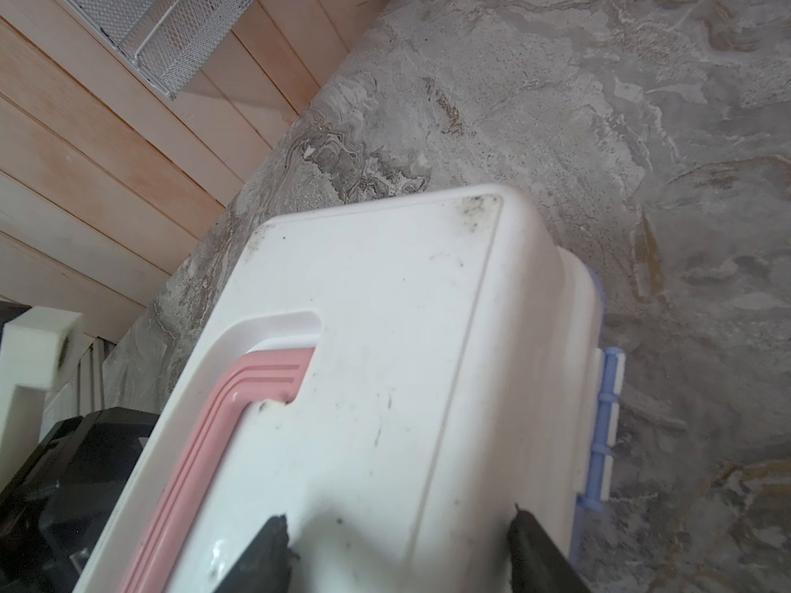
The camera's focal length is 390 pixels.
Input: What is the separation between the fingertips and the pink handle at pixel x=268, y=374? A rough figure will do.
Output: 0.07 meters
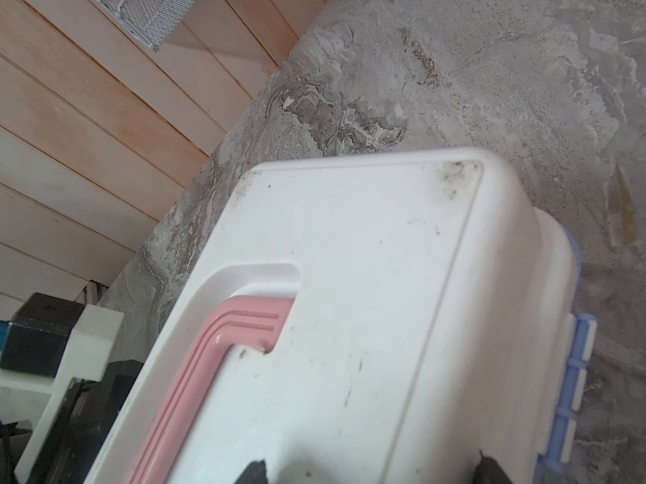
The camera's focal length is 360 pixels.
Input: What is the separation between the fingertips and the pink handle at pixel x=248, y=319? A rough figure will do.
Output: 0.07 meters
